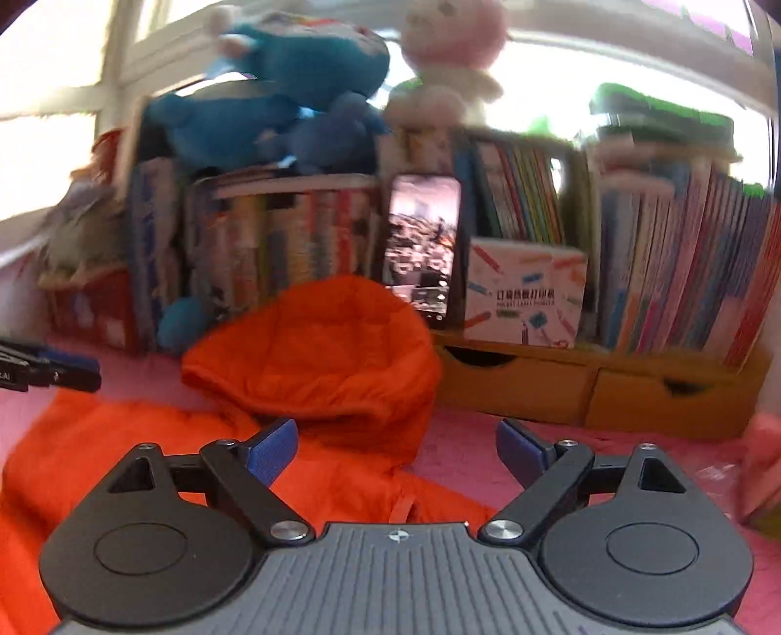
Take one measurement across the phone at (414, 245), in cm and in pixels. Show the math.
Actual size ≈ 7.1 cm
Endpoints: (386, 242), (454, 250)
Size in the image = √((454 - 386)² + (250 - 242)²) = 68 px
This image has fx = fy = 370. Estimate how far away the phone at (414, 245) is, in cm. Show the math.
Depth = focal length × actual size / size in the image = 370 × 7.1 / 68 = 38.6 cm
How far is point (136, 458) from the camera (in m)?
0.074
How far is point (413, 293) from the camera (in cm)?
37.7
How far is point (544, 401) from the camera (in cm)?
35.3
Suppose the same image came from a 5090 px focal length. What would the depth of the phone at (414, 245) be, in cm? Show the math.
Depth = focal length × actual size / size in the image = 5090 × 7.1 / 68 = 531.5 cm
